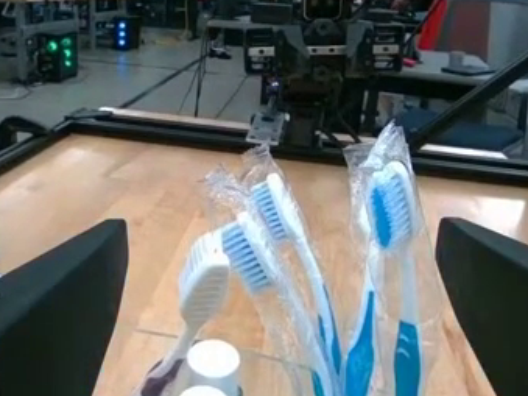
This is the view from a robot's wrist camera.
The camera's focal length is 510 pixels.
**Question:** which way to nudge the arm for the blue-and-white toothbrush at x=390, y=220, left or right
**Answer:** right

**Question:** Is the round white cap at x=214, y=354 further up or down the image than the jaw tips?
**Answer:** down

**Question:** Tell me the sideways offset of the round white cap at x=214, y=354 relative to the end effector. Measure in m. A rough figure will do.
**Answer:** left 0.02 m

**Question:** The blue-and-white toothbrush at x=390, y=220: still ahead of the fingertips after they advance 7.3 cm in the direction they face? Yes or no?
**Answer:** no

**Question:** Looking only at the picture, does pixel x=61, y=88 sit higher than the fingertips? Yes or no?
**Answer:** yes

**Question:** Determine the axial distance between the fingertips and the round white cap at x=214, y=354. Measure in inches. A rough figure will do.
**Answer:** approximately 3 in

